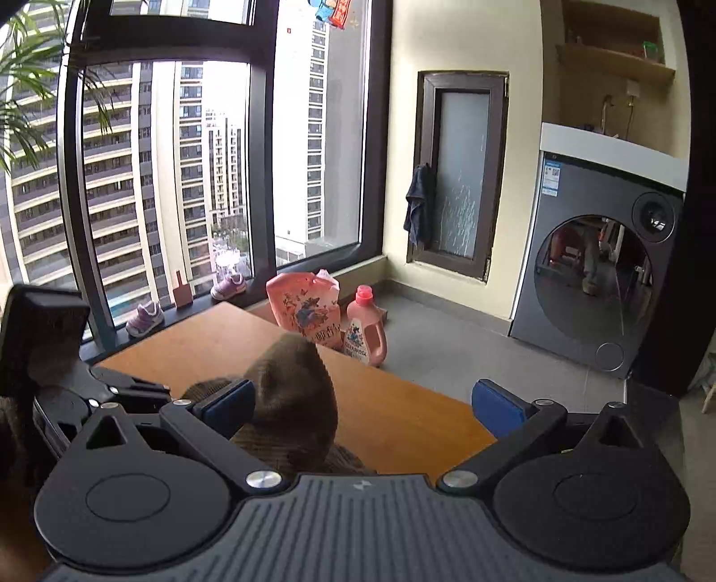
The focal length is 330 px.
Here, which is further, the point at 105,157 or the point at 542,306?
the point at 542,306

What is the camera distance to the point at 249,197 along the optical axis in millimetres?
1211

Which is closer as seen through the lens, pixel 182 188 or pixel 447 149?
pixel 182 188

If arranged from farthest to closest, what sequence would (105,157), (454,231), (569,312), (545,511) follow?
(454,231), (569,312), (105,157), (545,511)

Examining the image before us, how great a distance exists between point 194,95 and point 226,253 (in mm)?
619

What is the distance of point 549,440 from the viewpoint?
69 millimetres

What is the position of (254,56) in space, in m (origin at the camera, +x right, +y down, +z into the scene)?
(-0.382, -0.898, 0.913)

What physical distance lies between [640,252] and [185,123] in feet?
5.74

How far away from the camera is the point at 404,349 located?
119.1 cm

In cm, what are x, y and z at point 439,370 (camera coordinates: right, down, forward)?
(27.1, 21.9, 111.8)

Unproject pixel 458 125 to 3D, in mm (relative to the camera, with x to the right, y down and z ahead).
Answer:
(431, -804, 1288)

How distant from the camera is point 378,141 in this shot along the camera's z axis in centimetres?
155.7

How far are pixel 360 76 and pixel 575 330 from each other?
156.4 centimetres

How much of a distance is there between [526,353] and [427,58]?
4.577 feet

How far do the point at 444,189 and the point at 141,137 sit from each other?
1.27 metres

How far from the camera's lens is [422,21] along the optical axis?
3.671ft

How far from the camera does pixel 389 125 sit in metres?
1.48

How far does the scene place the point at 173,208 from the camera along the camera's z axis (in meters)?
1.01

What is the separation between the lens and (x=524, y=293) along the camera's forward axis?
4.313 ft

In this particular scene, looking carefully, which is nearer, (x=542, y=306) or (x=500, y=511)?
(x=500, y=511)

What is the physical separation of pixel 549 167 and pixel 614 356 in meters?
0.86

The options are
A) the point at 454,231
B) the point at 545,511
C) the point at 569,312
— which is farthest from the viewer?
the point at 454,231

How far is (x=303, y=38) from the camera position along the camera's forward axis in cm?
111.2
